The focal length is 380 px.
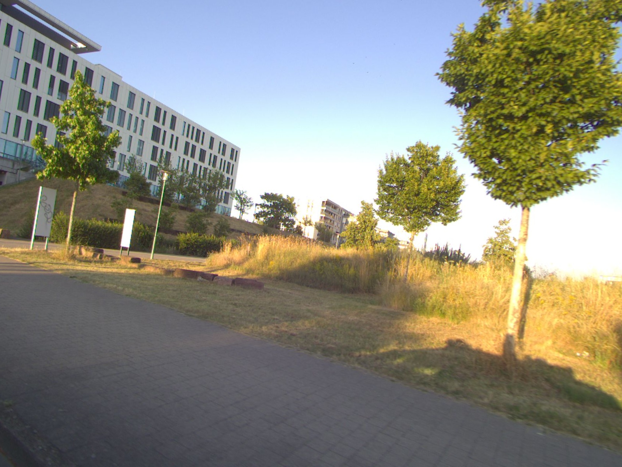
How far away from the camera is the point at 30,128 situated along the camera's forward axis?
2007 inches

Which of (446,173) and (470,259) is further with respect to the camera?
(470,259)

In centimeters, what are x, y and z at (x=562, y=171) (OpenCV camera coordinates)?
(325, -76, 513)

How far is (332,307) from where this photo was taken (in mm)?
9372

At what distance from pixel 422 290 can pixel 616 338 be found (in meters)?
3.85

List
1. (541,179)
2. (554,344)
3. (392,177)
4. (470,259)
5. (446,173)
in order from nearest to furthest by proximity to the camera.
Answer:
(541,179), (554,344), (446,173), (392,177), (470,259)

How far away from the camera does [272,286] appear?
46.1 feet

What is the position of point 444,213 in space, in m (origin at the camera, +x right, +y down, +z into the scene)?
(4.83, -0.67, 14.16)

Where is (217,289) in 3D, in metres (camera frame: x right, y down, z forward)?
(-2.58, 1.49, 10.42)

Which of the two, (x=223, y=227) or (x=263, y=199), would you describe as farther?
(x=263, y=199)

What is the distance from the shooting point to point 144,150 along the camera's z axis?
6883 cm

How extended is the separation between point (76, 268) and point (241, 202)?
59246mm

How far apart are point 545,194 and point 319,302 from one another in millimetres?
7041

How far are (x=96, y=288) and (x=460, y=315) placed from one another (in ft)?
25.2

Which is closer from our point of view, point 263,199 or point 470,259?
point 470,259

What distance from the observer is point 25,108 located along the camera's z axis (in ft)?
165

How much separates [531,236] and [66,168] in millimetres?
12354

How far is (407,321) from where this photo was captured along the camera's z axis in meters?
8.11

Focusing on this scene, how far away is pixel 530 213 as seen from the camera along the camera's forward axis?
5.40m

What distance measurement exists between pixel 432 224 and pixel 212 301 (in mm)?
8852

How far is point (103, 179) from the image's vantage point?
12399mm

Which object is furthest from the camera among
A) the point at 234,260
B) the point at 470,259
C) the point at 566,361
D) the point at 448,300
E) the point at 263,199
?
the point at 263,199

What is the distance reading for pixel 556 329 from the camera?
7.64m
